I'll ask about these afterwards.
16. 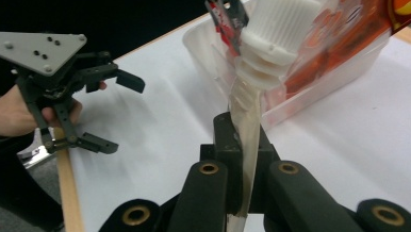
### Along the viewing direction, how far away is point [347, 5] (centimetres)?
approx. 24.5 cm

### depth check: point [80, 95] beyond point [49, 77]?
yes

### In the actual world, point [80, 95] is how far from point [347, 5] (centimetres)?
approx. 42.0 cm

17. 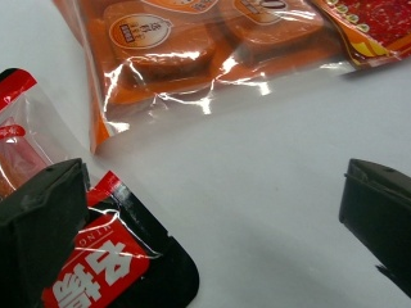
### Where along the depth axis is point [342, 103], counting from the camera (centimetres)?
approx. 17.8 cm

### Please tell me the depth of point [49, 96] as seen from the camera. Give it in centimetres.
approx. 17.3 cm

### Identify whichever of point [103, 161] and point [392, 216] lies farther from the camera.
point [103, 161]

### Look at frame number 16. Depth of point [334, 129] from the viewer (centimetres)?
approx. 27.4 cm

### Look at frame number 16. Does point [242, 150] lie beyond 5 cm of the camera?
yes

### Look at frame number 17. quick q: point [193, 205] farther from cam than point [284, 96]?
no

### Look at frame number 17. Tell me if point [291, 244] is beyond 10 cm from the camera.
yes

